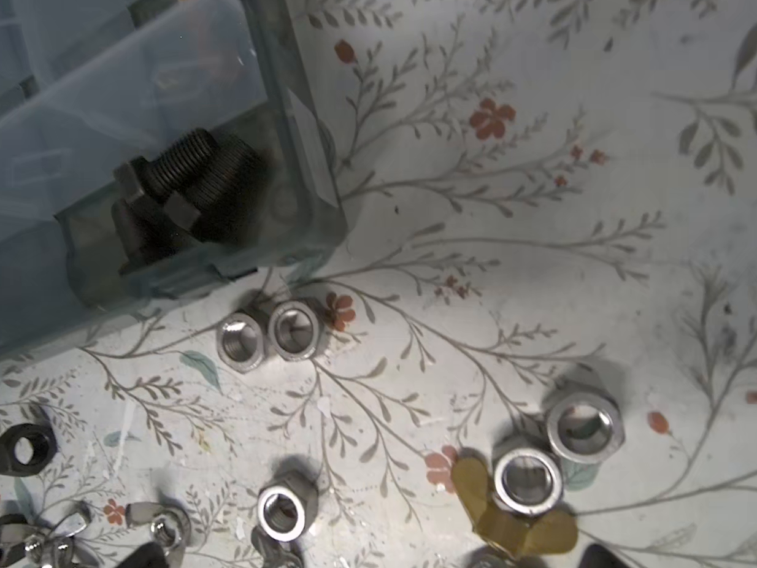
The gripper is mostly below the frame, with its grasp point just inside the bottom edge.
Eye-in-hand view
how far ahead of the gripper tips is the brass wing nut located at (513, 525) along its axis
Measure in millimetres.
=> It's 42 millimetres.
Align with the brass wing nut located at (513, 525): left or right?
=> It's right for the brass wing nut located at (513, 525).
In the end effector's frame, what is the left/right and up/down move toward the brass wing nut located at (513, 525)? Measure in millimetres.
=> Aligning the claw with the brass wing nut located at (513, 525) in the tool frame takes 52 millimetres to the right and 40 millimetres down.
